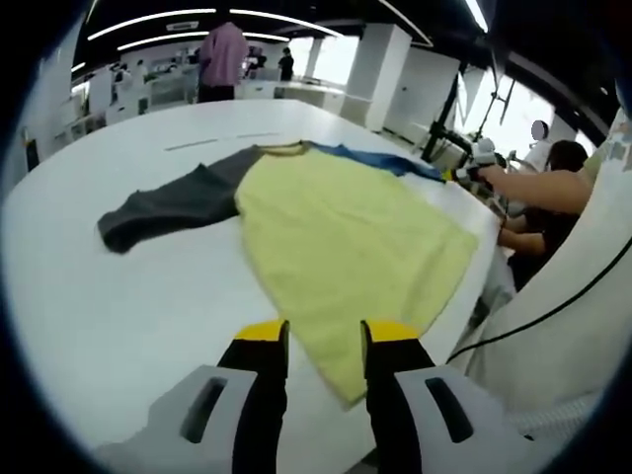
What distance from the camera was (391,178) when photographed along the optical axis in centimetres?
42.3

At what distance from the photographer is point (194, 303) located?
0.15m

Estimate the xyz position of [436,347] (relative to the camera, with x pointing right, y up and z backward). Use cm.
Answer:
(11.6, -11.7, -17.1)

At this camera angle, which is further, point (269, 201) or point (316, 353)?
point (269, 201)

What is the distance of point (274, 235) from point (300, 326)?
0.11 metres

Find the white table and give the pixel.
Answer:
[118,326]

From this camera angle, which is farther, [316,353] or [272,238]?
[272,238]

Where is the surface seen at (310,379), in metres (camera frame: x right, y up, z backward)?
(-0.011, -0.113, -0.134)

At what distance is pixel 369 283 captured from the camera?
21.5cm

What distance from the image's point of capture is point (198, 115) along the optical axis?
1.839 feet

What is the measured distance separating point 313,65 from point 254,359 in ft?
20.23

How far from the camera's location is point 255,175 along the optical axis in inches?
12.68

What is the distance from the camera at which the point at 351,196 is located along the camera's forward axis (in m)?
0.34

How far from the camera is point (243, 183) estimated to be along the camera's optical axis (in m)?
0.30

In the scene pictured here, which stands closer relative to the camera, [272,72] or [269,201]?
[269,201]

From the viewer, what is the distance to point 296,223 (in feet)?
0.84

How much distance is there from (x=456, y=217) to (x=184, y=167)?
552 mm

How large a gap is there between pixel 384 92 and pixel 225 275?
461.9 centimetres
